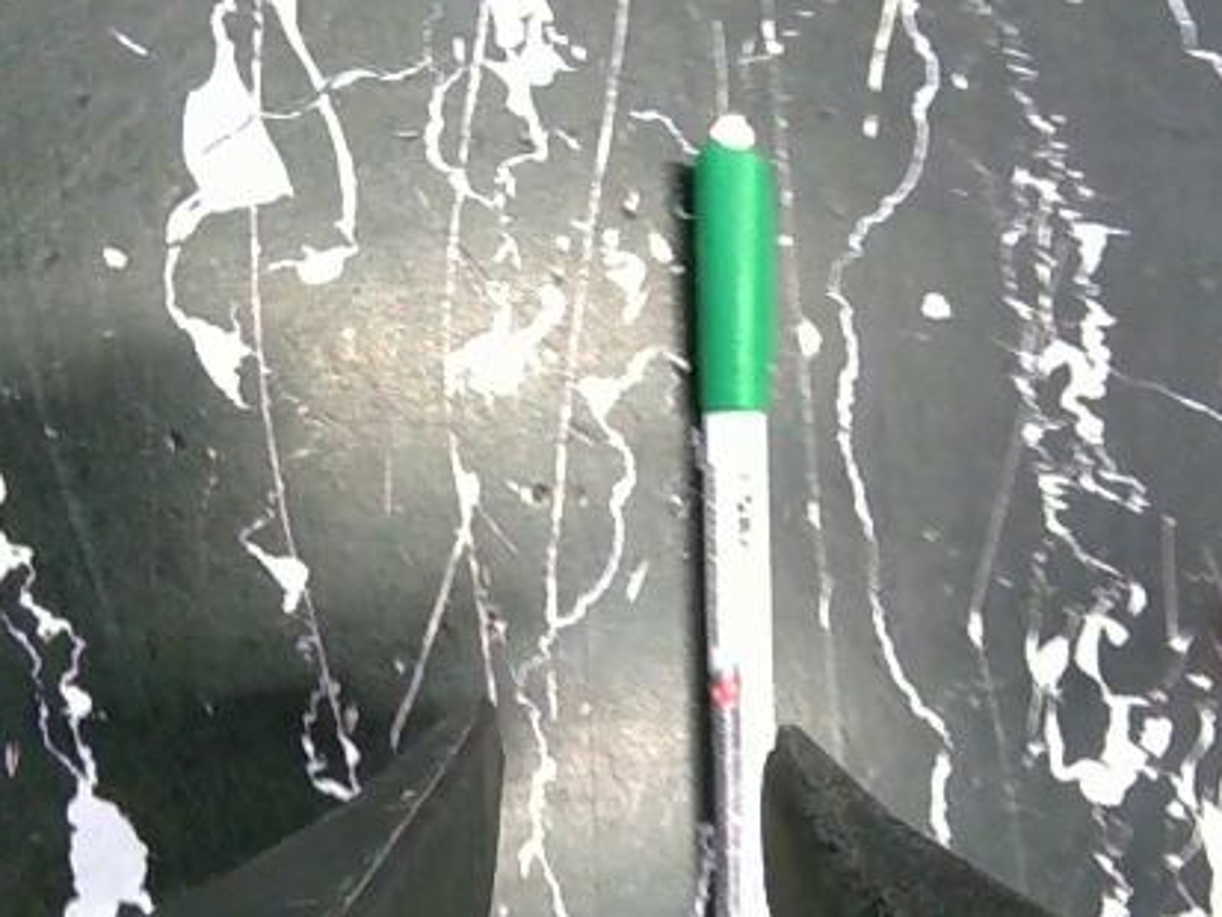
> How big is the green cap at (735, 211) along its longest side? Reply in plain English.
That's around 5.0 centimetres.
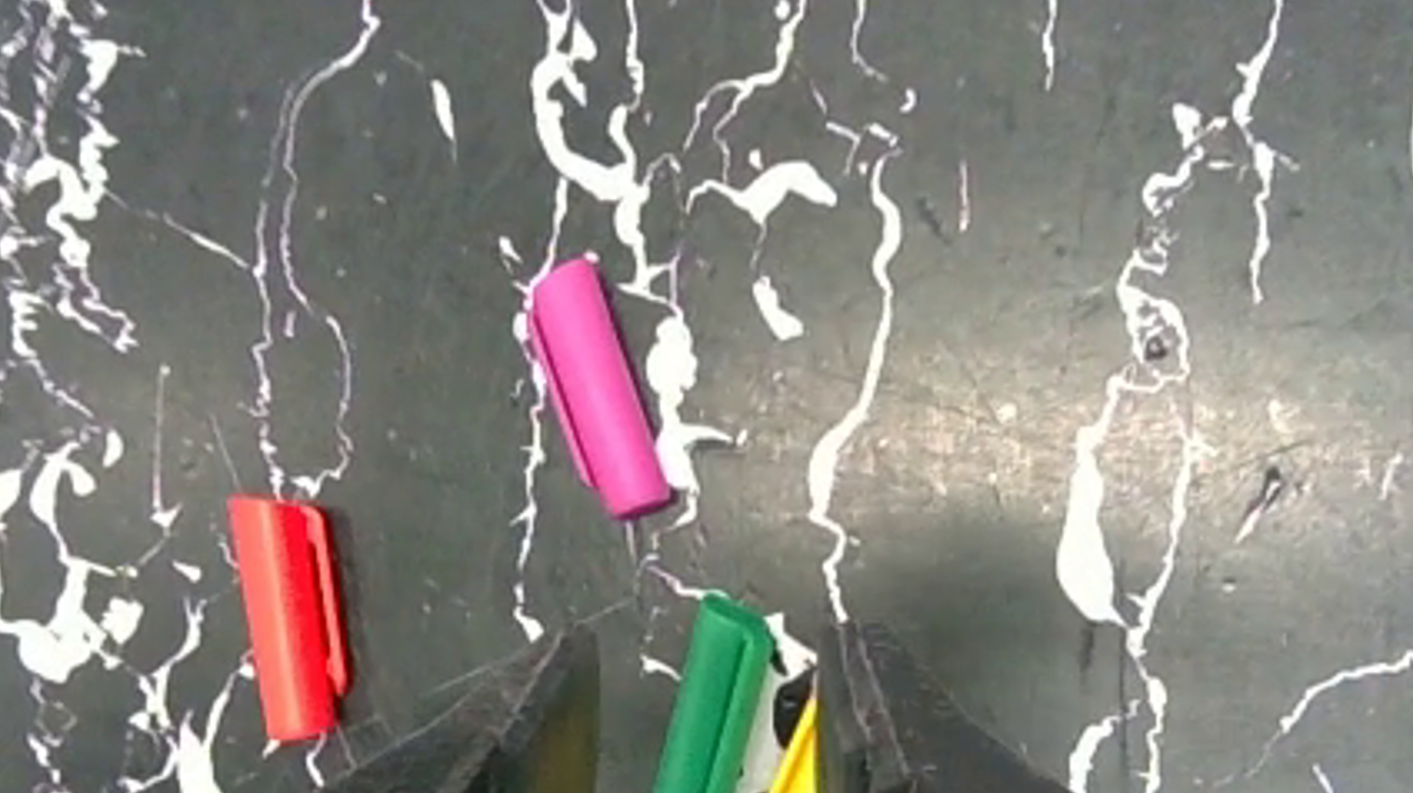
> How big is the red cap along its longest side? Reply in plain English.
That's around 4.0 centimetres.
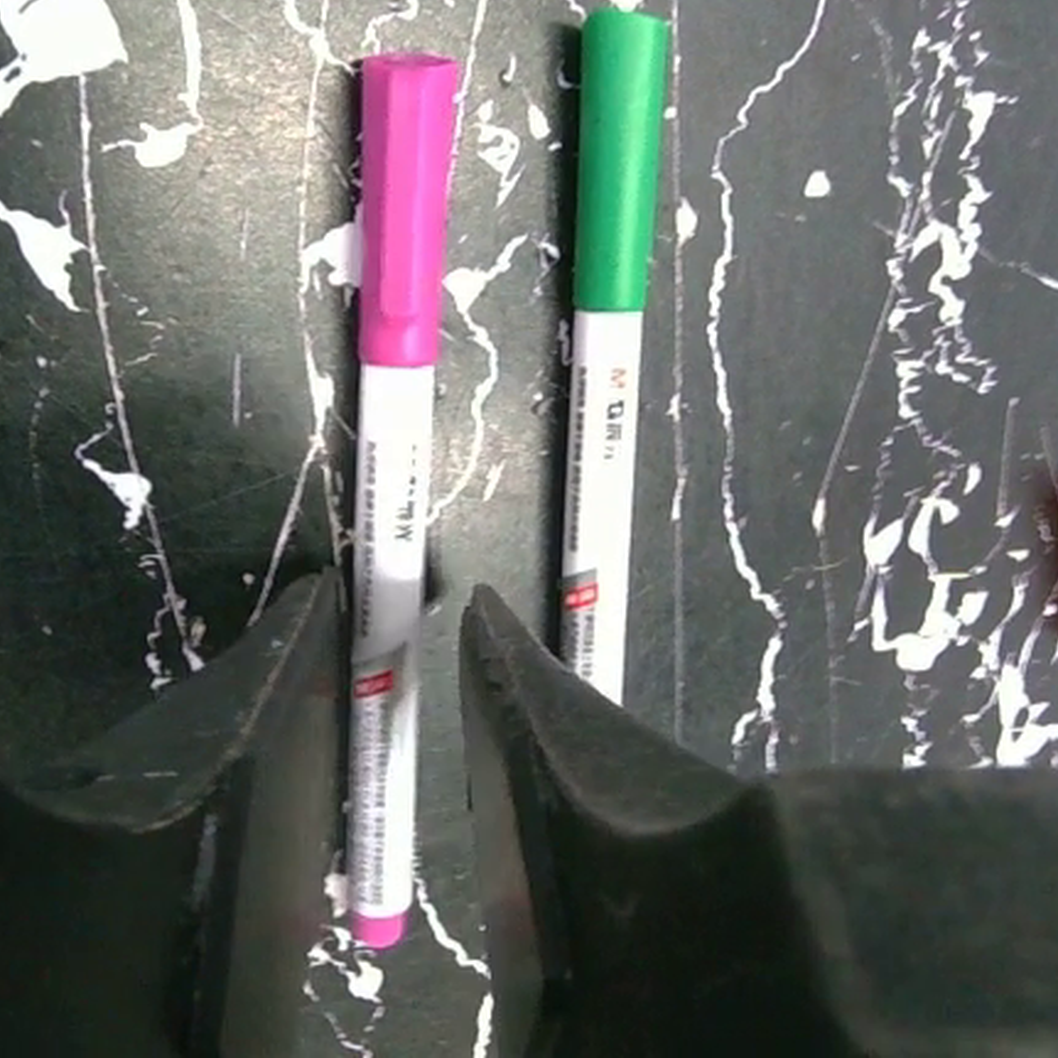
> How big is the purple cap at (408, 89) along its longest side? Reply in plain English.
That's around 4.0 centimetres.
